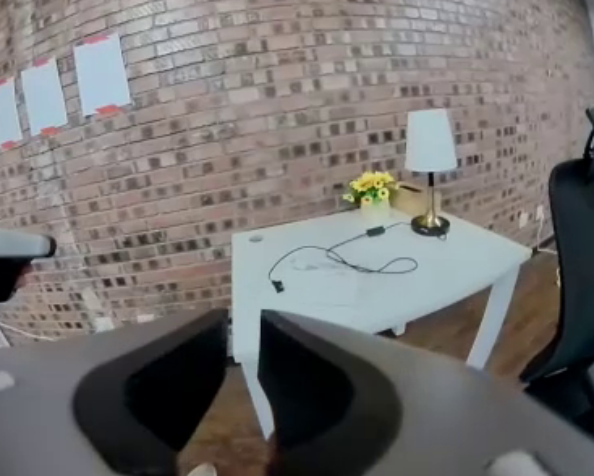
line length the surface at (348, 153) to the surface at (91, 76)	109.0cm
the surface at (70, 72) distance from lens	54.6cm
the surface at (91, 76) distance to camera	58.5cm
the surface at (445, 187) camera depth	117.6cm
depth of the surface at (68, 101)	59.1cm
the surface at (272, 63) depth (from camera)	76.2cm
sensor-to-surface at (348, 153) distance	97.4cm
the surface at (350, 255) depth estimate	74.0cm
